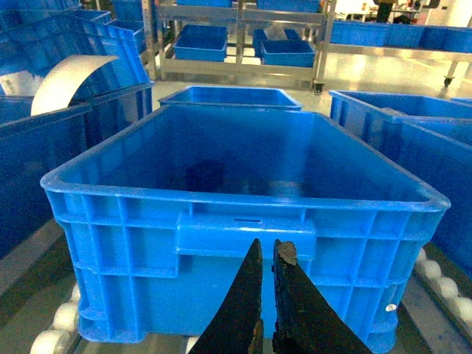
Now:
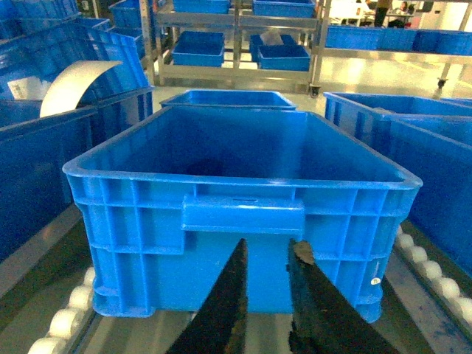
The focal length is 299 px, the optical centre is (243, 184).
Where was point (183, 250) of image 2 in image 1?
[177, 273]
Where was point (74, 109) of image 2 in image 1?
[66, 107]
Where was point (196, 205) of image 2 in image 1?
[192, 226]
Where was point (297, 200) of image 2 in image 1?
[307, 222]
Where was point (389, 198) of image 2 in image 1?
[412, 221]
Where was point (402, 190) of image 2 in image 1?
[427, 212]
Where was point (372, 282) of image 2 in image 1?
[387, 309]
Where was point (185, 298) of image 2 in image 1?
[180, 322]
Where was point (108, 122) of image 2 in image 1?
[104, 120]
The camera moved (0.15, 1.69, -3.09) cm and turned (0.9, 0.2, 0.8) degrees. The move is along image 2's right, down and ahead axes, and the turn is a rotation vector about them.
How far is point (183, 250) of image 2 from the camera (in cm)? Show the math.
Same point in image 1: (177, 273)
Lens distortion: small
Corrected for the turn = (177, 273) rotated by (-0.9, -0.2, -0.8) degrees = (177, 279)
Disparity in y = 279 - 250 = 29 px
Pixels from centre = 279 - 184 = 95 px
Depth = (focal length * move down - pixels from centre * move ahead) / disparity = (299 * 1.69 - 95 * (-3.09)) / 29 = (505.31 - (-293.55)) / 29 = 798.86 / 29 = 27.5 cm
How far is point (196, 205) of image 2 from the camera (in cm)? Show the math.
Same point in image 1: (192, 226)
Lens distortion: small
Corrected for the turn = (192, 226) rotated by (-0.9, -0.2, -0.8) degrees = (191, 232)
Disparity in y = 232 - 205 = 27 px
Pixels from centre = 232 - 184 = 48 px
Depth = (focal length * move down - pixels from centre * move ahead) / disparity = (299 * 1.69 - 48 * (-3.09)) / 27 = (505.31 - (-148.32)) / 27 = 653.63 / 27 = 24.2 cm
